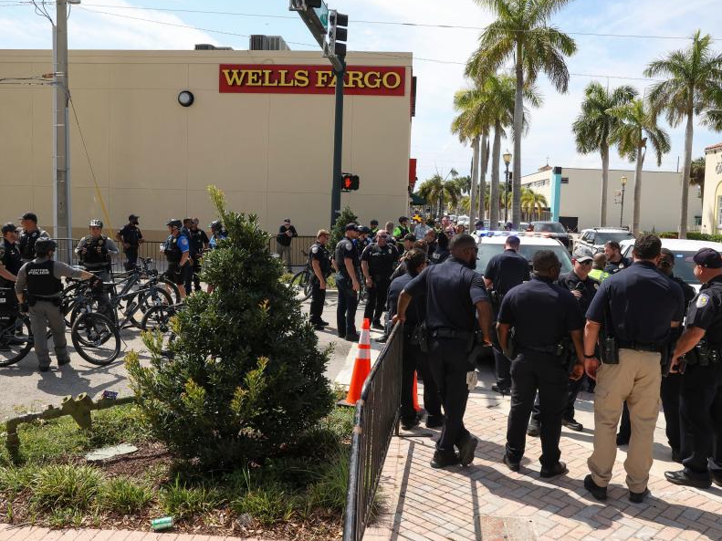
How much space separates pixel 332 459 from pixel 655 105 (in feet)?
104

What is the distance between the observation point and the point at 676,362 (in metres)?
4.86

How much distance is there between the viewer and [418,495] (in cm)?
450

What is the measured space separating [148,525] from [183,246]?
8.24 metres

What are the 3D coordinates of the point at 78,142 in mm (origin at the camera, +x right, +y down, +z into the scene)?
(-11004, -4991, 24945)

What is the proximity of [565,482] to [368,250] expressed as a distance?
6.26 metres

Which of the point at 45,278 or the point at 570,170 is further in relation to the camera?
the point at 570,170

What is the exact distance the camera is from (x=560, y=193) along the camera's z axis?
243ft

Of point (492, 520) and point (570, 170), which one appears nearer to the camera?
point (492, 520)

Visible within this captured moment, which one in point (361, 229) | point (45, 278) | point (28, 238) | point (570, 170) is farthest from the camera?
point (570, 170)

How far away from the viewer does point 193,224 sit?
13.9 meters

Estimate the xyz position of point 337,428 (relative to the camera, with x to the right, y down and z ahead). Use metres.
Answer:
(-0.20, 1.36, 5.45)

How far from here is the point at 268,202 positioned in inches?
971

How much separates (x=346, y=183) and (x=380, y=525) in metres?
13.8

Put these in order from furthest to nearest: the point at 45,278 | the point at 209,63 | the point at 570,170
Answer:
1. the point at 570,170
2. the point at 209,63
3. the point at 45,278

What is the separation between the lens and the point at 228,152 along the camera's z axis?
24655 millimetres

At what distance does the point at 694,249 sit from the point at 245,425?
822 centimetres

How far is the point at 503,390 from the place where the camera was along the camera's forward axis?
7.18m

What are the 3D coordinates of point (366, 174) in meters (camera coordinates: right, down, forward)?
(0.21, -3.66, 24.12)

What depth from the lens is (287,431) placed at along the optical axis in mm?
4639

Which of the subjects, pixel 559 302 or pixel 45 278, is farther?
pixel 45 278

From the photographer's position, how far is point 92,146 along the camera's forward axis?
82.2ft

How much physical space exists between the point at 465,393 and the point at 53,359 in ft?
21.2
